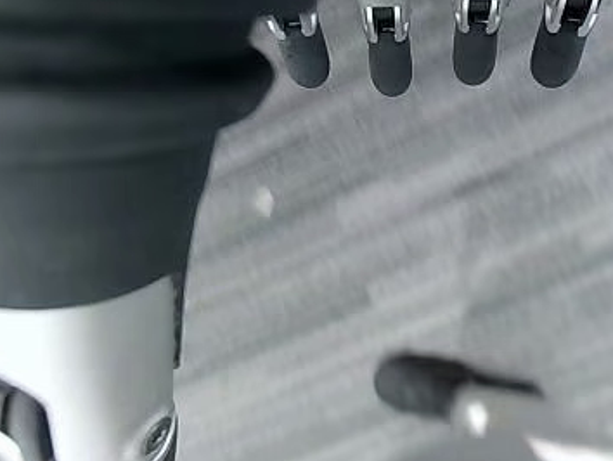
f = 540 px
how far away is the point at (593, 210) from the point at (393, 416)
I need it in m. My estimate is 0.286 meters.
Can you tell me whether the point at (400, 14) or the point at (77, 292) is closer to the camera? The point at (77, 292), by the look of it.
Taking depth into account, what's the distance between the point at (77, 292) and the point at (400, 14) in m? It's about 0.131 meters.
Let me know the depth of the point at (591, 184). I need it in m. 0.500 meters, roughly.
How far away does the point at (250, 458) sit from the point where this was shot in m? Around 0.612 meters.
How far is the point at (393, 416) from me, looking through this camera in m? The point at (393, 416) sits about 0.560 meters away.
I'd like the distance from the camera to the point at (593, 210). I need it in m. Approximately 0.499 meters.
